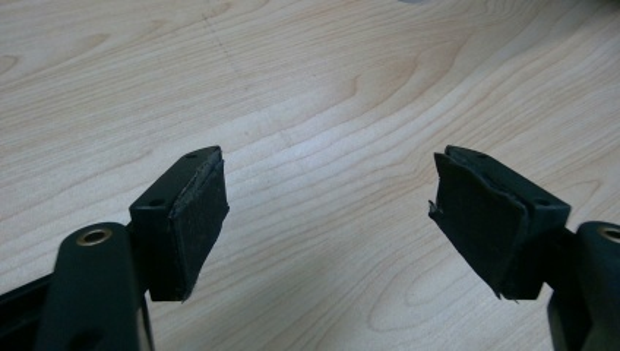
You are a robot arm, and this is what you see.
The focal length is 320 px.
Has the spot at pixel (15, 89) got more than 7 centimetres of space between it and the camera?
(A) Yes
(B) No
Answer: A
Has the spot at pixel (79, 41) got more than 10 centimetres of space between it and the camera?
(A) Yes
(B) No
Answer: A
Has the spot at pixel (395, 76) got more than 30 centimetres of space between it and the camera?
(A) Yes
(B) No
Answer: B
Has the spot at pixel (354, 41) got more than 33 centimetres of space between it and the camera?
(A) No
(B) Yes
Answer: A
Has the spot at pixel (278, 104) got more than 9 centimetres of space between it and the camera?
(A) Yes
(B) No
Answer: A
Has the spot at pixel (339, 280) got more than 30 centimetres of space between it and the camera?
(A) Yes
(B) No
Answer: B
